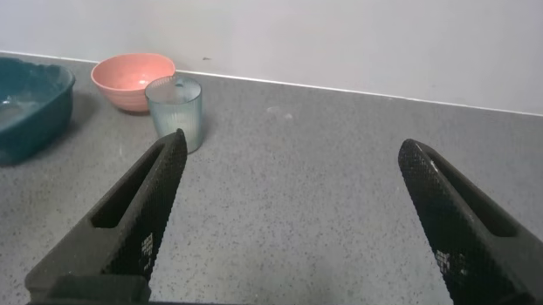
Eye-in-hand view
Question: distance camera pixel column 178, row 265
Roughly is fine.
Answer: Looks like 0.26 meters.

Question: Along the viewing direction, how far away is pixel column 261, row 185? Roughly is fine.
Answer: Its depth is about 0.32 meters.

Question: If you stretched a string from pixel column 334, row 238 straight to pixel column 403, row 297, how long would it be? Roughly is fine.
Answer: 0.08 meters or so.

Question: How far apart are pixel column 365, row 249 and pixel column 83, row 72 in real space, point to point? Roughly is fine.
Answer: 0.52 meters or so.

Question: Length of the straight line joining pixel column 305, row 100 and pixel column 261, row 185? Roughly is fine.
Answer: It comes to 0.18 meters.

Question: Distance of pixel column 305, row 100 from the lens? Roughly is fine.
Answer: 0.45 meters or so.

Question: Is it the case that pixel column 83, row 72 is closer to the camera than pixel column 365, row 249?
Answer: No

